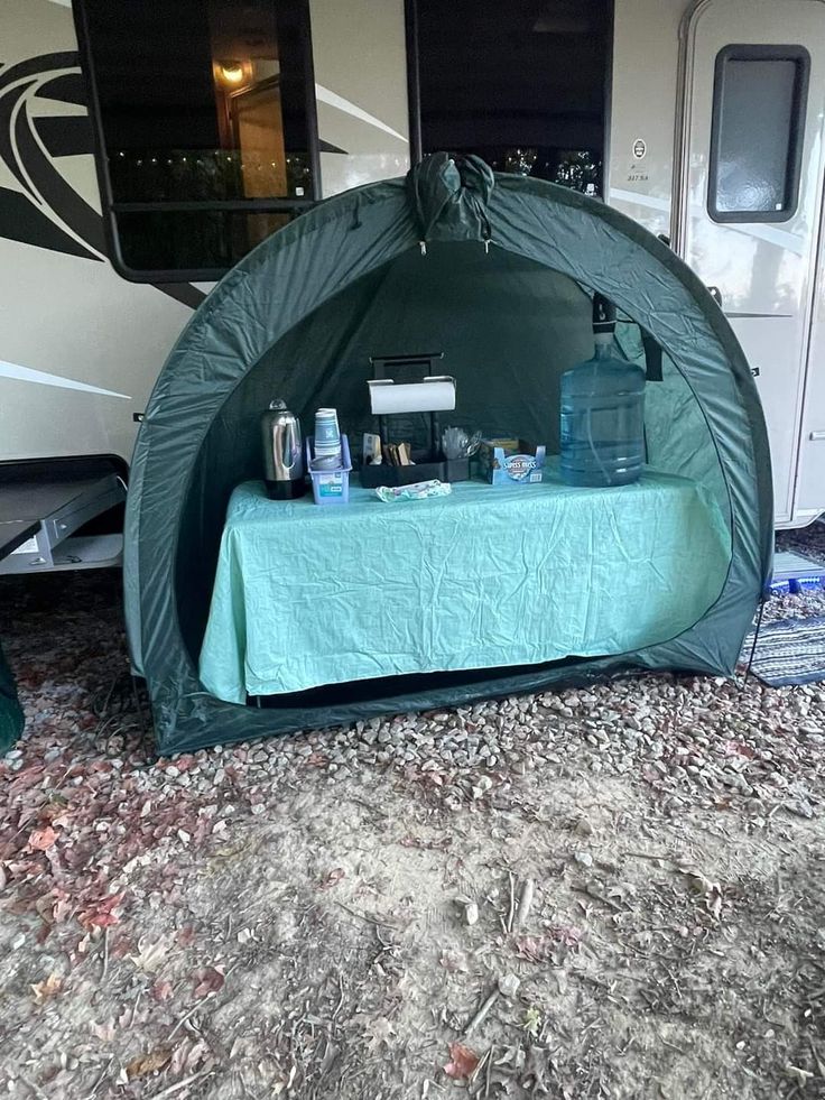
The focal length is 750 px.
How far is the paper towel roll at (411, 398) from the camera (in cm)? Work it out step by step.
Edges: (369, 398), (456, 392)
Actual size parallel to the image plane ≈ 29.7 cm
Size in the image = √((456 − 369)² + (398 − 392)²) = 87 px
Distance from the camera = focal length × actual size / size in the image = 750 × 29.7 / 87 = 256.0 cm
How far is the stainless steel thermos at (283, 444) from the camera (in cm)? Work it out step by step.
Edges: (278, 400), (286, 499)
Actual size parallel to the image plane ≈ 33.5 cm
Size in the image = √((286 − 278)² + (499 − 400)²) = 99 px
Distance from the camera = focal length × actual size / size in the image = 750 × 33.5 / 99 = 253.8 cm
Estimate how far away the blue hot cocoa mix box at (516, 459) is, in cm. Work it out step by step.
Edges: (478, 461), (545, 461)
Actual size parallel to the image plane ≈ 23.7 cm
Size in the image = 545 − 478 = 67 px
Distance from the camera = focal length × actual size / size in the image = 750 × 23.7 / 67 = 265.3 cm
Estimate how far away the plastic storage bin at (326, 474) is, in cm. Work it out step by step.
Edges: (342, 435), (346, 503)
Actual size parallel to the image plane ≈ 22.2 cm
Size in the image = √((346 − 342)² + (503 − 435)²) = 68 px
Distance from the camera = focal length × actual size / size in the image = 750 × 22.2 / 68 = 244.9 cm
